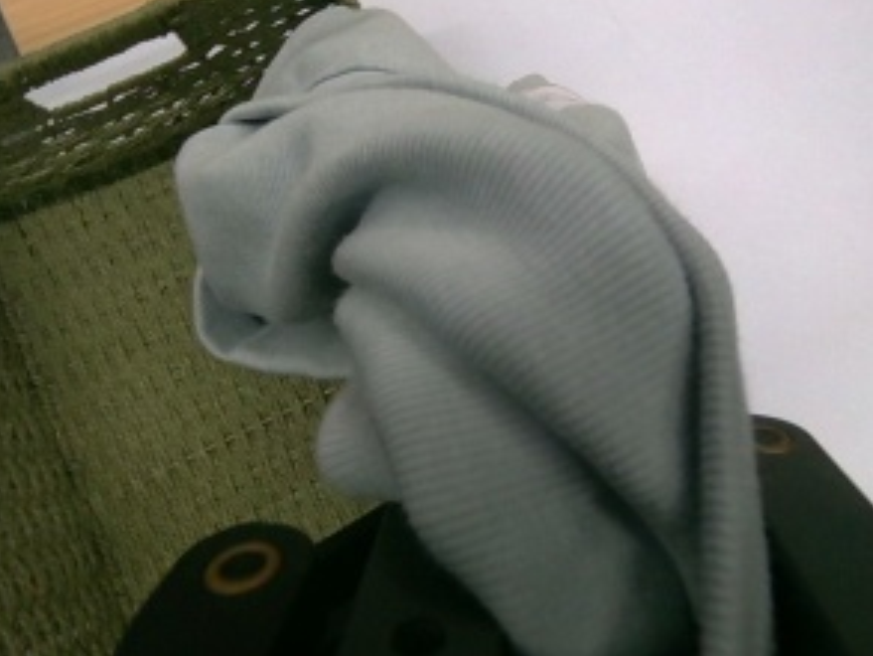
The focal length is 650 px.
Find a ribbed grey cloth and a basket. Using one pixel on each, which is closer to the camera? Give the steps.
Ribbed grey cloth: pixel (519, 332), depth ≈ 6.3 cm
Basket: pixel (25, 332), depth ≈ 37.4 cm
Comparison: 6.3 < 37.4
Answer: ribbed grey cloth
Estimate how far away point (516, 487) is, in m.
0.064
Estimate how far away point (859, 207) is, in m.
0.421
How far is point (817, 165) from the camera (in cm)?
42.2
